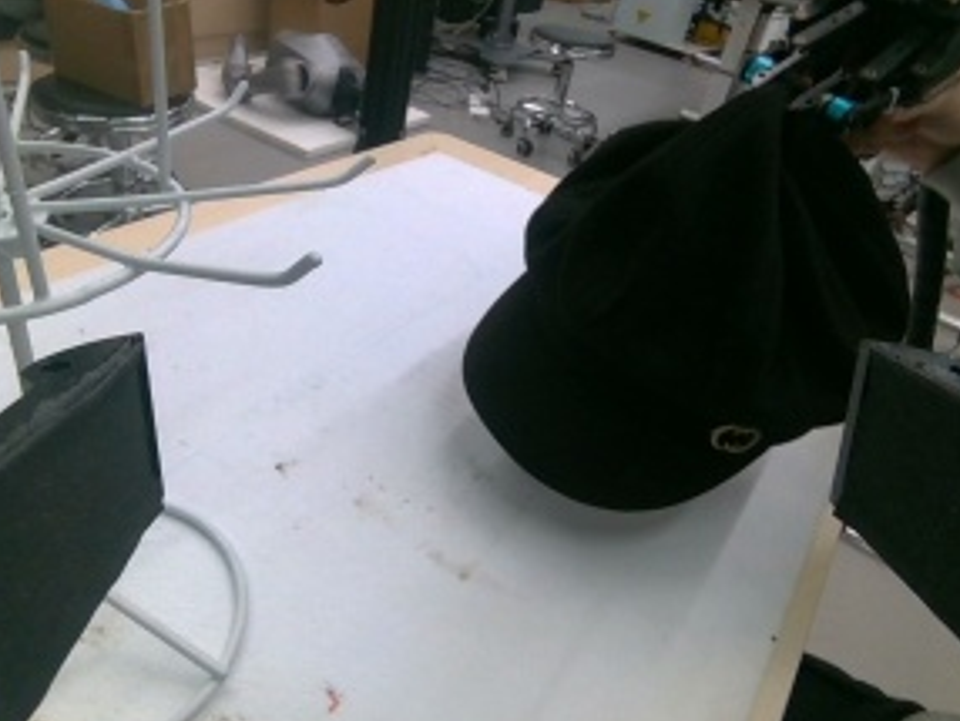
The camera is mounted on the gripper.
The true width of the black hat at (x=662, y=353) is 22.6 centimetres.
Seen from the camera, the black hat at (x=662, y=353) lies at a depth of 34.7 centimetres.
